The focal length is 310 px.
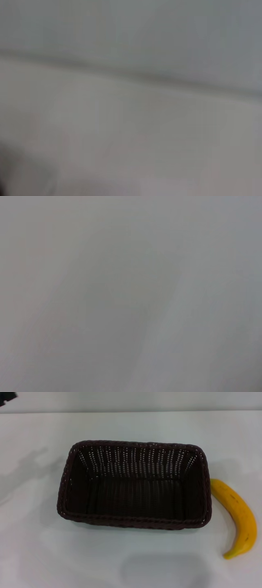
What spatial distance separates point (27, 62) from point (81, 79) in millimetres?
134

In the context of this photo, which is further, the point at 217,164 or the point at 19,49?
the point at 19,49

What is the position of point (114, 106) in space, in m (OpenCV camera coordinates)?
(-0.030, 0.016, 0.532)

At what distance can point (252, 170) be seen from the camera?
1.425 feet

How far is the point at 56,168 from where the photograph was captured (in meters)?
0.437

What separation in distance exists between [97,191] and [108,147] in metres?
0.077

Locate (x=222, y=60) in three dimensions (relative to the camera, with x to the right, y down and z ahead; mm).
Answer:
(151, -63, 514)

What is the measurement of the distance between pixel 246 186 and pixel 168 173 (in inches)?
4.07

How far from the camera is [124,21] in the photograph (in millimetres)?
516

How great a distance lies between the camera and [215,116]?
20.16 inches

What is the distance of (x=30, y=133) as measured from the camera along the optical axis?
1.627 ft

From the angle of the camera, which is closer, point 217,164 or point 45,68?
point 217,164

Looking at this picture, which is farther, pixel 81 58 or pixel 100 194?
pixel 81 58

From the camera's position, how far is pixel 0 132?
0.501 meters

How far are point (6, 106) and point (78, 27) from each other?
0.190 meters

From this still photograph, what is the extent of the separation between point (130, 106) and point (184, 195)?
184 mm

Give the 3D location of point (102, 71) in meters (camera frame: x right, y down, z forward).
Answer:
(-0.056, -0.052, 0.601)

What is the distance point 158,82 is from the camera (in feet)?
1.890

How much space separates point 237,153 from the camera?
0.457 m

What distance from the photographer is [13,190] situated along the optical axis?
1.373 feet

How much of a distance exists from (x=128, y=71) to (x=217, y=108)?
0.176 meters
